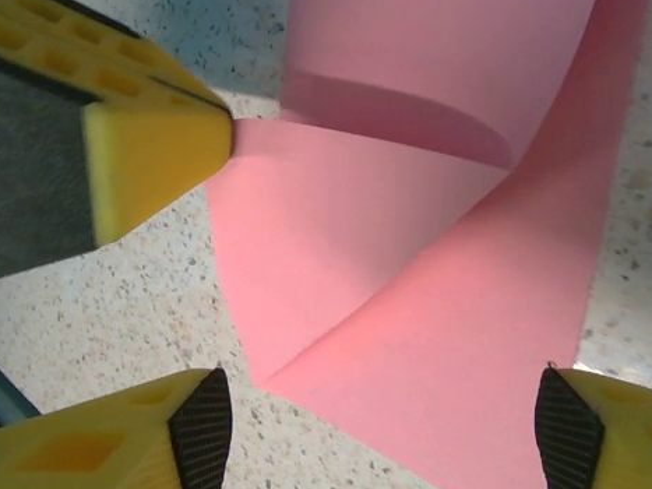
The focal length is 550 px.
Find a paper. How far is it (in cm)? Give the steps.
Position in the image: (415, 348)
Edges: (254, 120), (607, 190)
Size in pixels = sqrt((607 - 254)**2 + (190 - 120)**2) = 360 px
Actual size ~ 8.9 cm
Distance from the camera = focal length * actual size / size in pixels = 550 * 8.9 / 360 = 13.6 cm
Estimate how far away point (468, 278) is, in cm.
13.7
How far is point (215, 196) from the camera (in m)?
0.167
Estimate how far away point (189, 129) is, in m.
0.128
